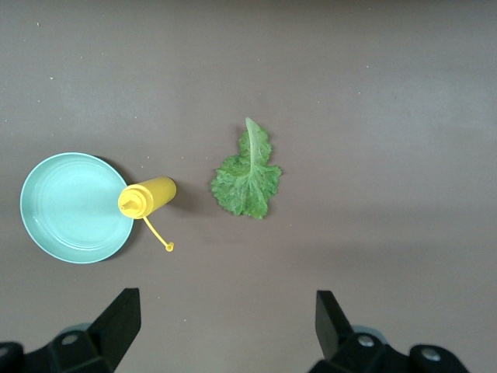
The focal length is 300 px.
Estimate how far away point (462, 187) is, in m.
0.540
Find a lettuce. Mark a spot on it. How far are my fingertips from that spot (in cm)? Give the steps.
Where the fingertips would meet: at (230, 297), depth ~ 16.4 cm
Lettuce: at (248, 173), depth ~ 52.0 cm
Ahead = object depth - fingertip depth = 52.0 - 16.4 = 35.6 cm
Right of the fingertips ~ 0.8 cm
Down from the fingertips ~ -8.4 cm
Straight-line distance = sqrt(ahead**2 + right**2 + down**2) = sqrt(35.6**2 + 0.8**2 + (-8.4)**2) = 36.6 cm
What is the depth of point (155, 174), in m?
0.538
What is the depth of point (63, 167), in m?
0.525
